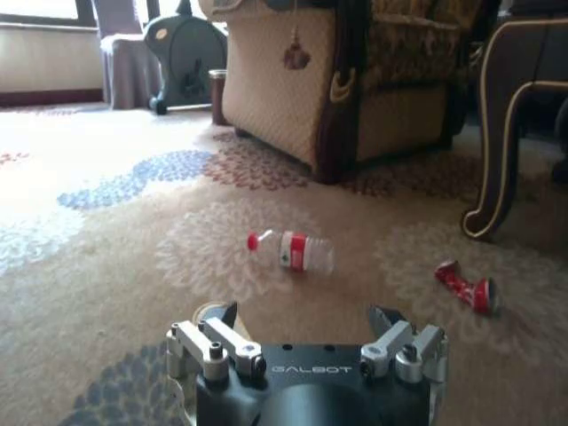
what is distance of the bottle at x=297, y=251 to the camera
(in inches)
It's about 26.1 in away.

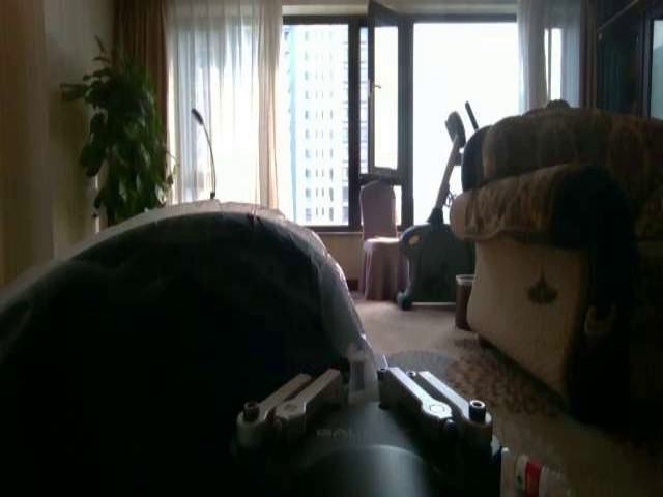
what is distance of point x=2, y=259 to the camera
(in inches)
It's about 100.9 in away.

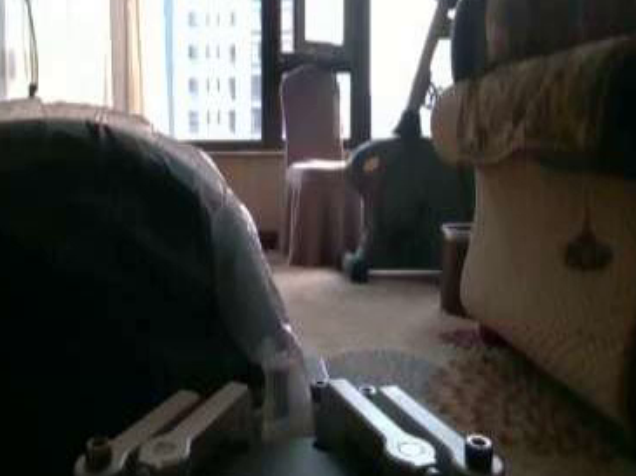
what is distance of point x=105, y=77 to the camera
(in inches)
It's about 133.1 in away.

